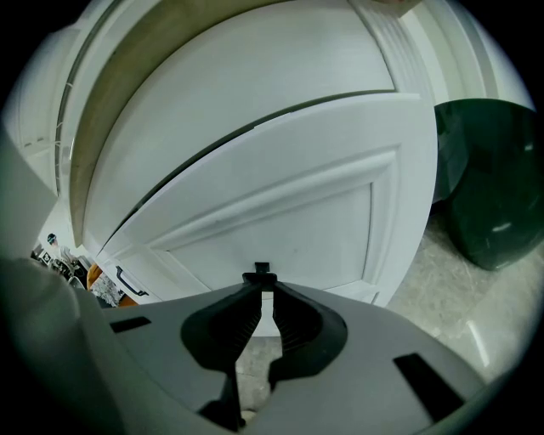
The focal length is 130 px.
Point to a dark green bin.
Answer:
[489, 187]

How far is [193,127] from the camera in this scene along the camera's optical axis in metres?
0.066

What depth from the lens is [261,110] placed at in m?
0.060

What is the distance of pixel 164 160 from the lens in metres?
0.077

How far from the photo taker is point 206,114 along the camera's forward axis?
61 millimetres

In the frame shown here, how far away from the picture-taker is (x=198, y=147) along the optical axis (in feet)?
0.240

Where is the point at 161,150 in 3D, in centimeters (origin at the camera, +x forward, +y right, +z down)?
(7.3, -8.2, -5.2)

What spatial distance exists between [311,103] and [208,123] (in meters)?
0.063

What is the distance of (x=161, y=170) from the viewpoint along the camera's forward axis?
81mm

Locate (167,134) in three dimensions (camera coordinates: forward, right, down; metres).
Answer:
(0.067, -0.074, -0.060)

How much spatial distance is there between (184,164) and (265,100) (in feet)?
0.260

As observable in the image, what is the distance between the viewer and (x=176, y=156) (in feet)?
0.247

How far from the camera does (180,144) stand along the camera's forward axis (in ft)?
0.234

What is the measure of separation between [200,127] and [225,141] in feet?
0.078

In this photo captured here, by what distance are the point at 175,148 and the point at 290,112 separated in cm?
8.1
